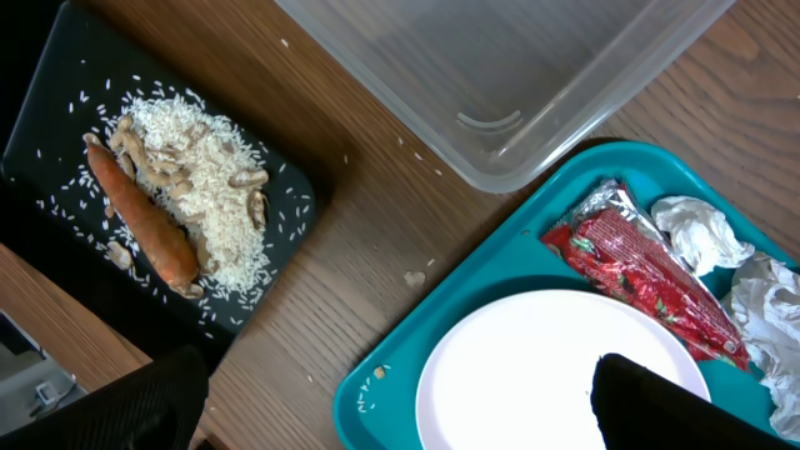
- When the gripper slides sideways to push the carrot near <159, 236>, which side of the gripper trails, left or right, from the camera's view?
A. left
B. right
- B
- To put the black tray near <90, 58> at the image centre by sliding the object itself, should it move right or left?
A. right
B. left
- A
